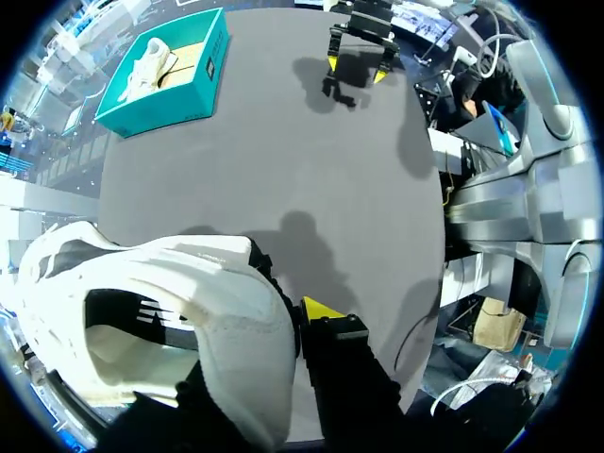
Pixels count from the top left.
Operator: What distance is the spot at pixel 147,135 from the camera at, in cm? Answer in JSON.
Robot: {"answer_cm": 38.2}
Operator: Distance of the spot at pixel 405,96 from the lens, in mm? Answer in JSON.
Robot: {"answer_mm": 455}
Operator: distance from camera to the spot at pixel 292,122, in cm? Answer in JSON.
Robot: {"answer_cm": 41.9}
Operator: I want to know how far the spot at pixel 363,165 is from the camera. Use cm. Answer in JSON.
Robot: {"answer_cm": 43.1}
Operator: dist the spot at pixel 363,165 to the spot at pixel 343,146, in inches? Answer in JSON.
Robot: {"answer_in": 2.6}
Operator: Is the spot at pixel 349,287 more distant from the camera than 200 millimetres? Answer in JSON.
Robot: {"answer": true}
